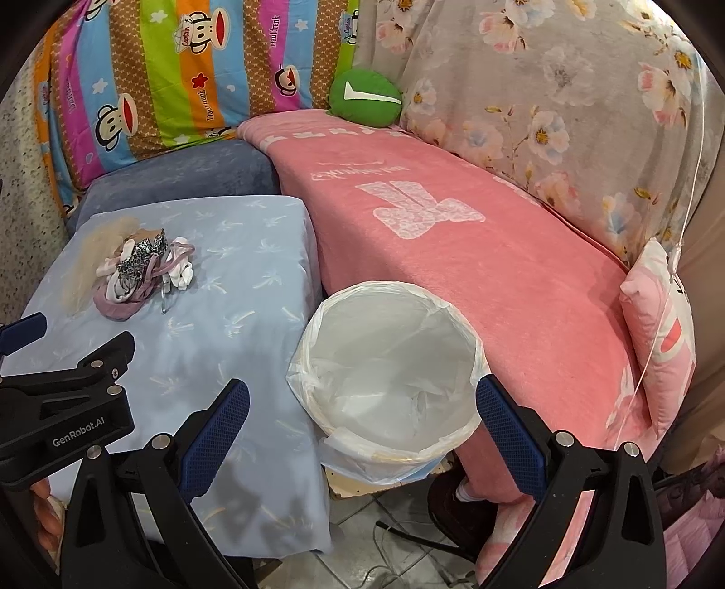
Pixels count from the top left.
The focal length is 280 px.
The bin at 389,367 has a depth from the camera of 53.7 cm.
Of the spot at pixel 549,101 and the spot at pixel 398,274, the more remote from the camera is the spot at pixel 549,101.
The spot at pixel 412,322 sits 44.1 cm from the camera.
